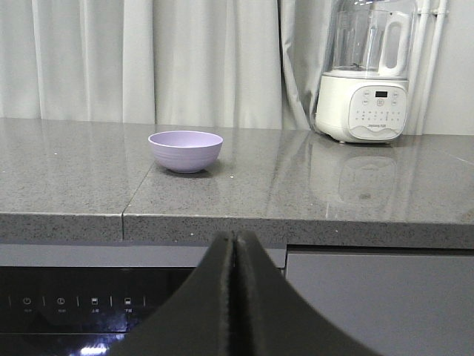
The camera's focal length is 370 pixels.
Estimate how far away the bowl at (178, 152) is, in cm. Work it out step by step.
Actual size ≈ 11.6 cm
Endpoints: (152, 152), (219, 152)
Apparent size = 219 - 152 = 67 px
Depth = focal length * actual size / apparent size = 370 * 11.6 / 67 = 64.1 cm
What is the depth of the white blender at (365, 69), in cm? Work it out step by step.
Actual size ≈ 20.4 cm
Endpoints: (329, 66), (407, 73)
Apparent size = sqrt((407 - 329)^2 + (73 - 66)^2) = 78 px
Depth = focal length * actual size / apparent size = 370 * 20.4 / 78 = 96.8 cm
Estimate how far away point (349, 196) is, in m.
0.59
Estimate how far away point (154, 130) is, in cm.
100.1
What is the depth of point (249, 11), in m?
1.03
